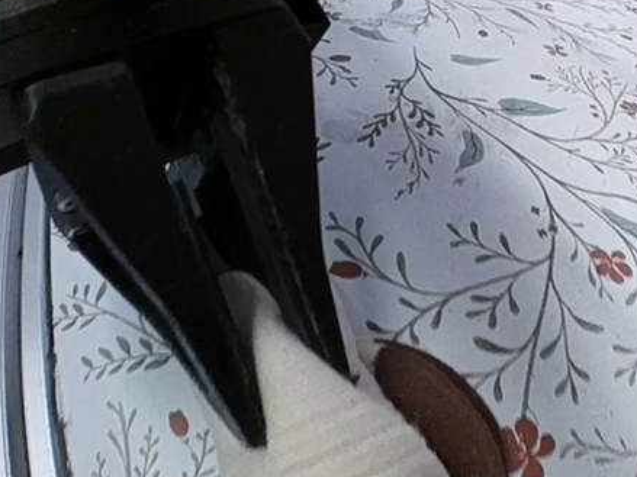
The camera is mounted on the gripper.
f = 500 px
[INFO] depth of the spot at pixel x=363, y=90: 22 cm.
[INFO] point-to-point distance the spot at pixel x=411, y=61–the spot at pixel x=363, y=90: 4 cm.
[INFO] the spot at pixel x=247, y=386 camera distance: 9 cm.
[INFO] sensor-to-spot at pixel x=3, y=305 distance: 16 cm.
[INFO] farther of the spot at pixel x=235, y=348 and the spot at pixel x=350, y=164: The spot at pixel x=350, y=164.
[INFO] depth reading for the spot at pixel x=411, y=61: 24 cm.
